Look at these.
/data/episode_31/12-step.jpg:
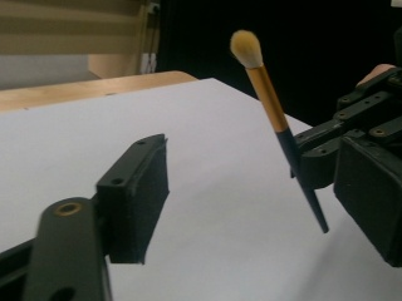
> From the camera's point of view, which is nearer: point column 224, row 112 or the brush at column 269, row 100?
The brush at column 269, row 100
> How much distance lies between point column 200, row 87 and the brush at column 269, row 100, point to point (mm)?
About 463 mm
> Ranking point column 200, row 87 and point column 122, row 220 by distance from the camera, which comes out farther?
Point column 200, row 87
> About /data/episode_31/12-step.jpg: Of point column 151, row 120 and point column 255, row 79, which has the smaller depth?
Point column 255, row 79
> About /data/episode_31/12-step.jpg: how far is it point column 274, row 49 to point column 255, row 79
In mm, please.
About 1141 mm
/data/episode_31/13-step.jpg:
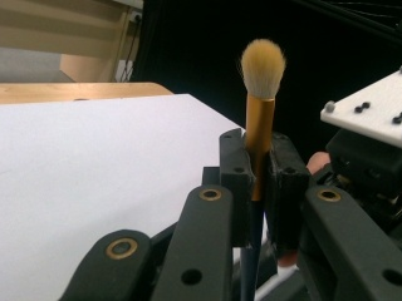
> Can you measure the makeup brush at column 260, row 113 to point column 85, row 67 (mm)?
About 2176 mm
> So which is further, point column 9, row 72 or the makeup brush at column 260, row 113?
Point column 9, row 72
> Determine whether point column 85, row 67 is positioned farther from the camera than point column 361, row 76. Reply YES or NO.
YES
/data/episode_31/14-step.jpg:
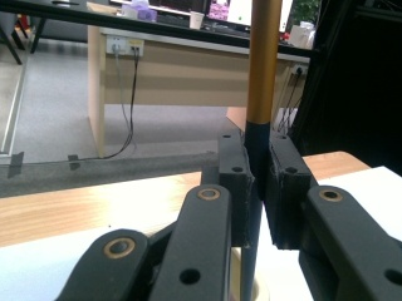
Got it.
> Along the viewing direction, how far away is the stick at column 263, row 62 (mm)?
About 81 mm
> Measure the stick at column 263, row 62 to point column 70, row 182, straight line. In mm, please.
About 1545 mm
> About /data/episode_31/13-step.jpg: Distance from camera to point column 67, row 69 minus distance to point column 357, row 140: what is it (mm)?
About 2010 mm
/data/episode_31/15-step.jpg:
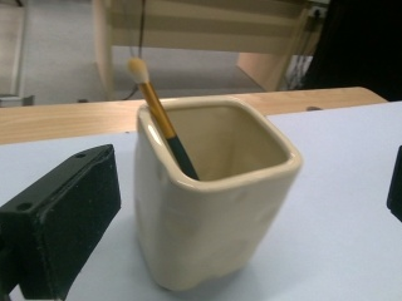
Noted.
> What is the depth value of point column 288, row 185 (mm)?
About 152 mm
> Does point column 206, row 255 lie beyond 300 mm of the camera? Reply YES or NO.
NO
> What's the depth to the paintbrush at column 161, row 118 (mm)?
About 160 mm
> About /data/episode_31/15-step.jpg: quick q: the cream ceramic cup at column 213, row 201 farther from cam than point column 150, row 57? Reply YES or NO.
NO
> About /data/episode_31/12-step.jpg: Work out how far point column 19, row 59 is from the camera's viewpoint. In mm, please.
About 2181 mm
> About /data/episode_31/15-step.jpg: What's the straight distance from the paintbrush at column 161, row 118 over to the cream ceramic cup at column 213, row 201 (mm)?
About 60 mm
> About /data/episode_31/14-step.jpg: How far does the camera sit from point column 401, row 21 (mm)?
About 1058 mm
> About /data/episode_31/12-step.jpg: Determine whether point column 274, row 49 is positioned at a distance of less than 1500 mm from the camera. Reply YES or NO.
YES
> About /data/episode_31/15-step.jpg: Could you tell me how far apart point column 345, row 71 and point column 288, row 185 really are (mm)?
About 1436 mm
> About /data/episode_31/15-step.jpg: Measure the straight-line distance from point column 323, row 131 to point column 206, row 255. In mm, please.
About 317 mm
